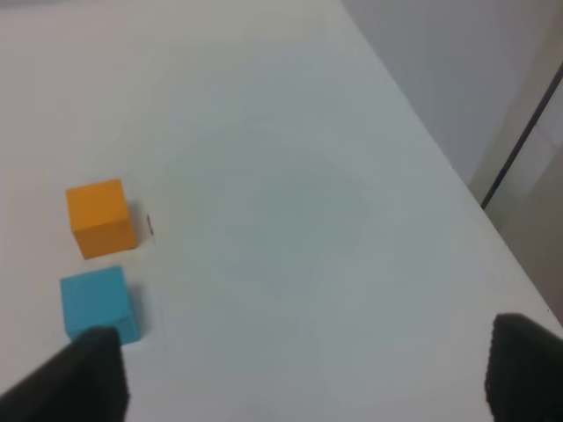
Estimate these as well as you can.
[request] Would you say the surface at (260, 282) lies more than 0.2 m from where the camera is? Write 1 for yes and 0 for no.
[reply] 1
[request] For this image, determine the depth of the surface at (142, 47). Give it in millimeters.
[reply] 589 mm or so.
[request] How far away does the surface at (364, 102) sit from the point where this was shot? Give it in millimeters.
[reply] Its depth is about 539 mm.
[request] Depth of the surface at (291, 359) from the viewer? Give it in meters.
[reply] Close to 0.362 m.
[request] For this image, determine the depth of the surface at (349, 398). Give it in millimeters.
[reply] It's about 346 mm away.
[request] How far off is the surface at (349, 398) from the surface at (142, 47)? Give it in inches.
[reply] Around 17.2 in.
